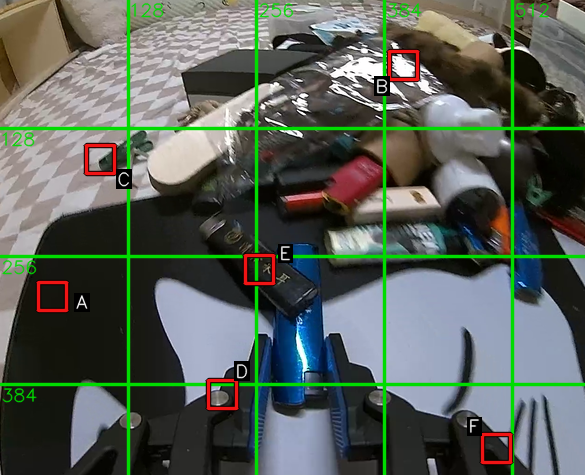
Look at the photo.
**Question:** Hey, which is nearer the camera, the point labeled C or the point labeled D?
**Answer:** the point labeled D

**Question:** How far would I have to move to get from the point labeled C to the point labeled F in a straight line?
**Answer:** 0.302 meters

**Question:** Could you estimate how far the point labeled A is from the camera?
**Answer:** 0.125 meters

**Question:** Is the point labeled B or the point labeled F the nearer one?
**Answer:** the point labeled F

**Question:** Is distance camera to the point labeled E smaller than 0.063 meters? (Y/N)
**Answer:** N

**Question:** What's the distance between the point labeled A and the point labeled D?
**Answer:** 0.133 meters

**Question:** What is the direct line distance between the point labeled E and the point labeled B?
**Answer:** 0.163 meters

